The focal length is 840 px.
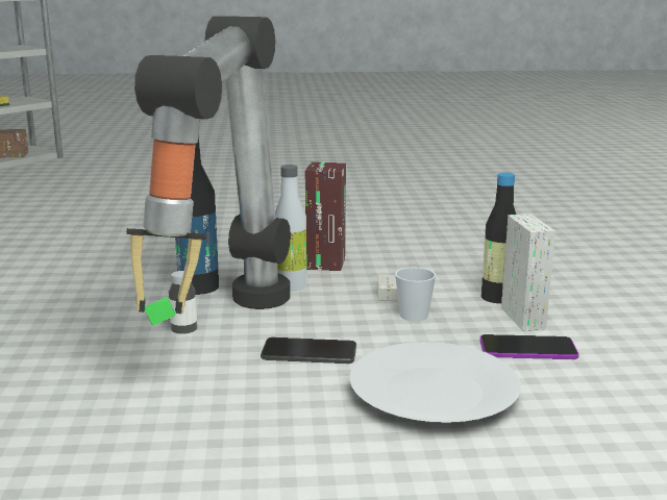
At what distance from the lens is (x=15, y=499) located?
95.9 cm

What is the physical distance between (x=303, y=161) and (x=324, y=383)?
1431 millimetres

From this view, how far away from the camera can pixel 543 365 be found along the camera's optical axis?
1282 mm

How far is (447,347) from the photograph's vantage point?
1.294m

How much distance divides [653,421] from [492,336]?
30.3 cm

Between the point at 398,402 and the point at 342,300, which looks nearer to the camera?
the point at 398,402

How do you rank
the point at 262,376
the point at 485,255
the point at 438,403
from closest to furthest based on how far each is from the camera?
1. the point at 438,403
2. the point at 262,376
3. the point at 485,255

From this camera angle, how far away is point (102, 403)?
1.167 metres

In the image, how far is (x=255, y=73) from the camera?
133.3 centimetres

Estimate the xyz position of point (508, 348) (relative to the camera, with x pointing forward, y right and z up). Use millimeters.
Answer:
(1318, 274, -154)

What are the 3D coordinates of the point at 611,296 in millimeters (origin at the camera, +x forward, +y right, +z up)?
(1546, 511, -85)

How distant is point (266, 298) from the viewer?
147.5cm

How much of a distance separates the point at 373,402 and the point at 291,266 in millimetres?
471

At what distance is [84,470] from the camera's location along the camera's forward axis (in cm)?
101.4

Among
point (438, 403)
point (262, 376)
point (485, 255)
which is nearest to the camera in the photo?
point (438, 403)

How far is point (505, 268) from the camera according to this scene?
4.774 feet

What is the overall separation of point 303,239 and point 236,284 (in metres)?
0.152

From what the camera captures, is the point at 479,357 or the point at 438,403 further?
the point at 479,357

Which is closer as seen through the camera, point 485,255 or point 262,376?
point 262,376

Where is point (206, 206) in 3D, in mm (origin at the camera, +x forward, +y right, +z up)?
(1505, -227, 77)

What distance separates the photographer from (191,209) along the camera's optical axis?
113.6 centimetres

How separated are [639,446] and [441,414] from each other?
0.832 ft

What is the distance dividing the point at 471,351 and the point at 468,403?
13.3cm
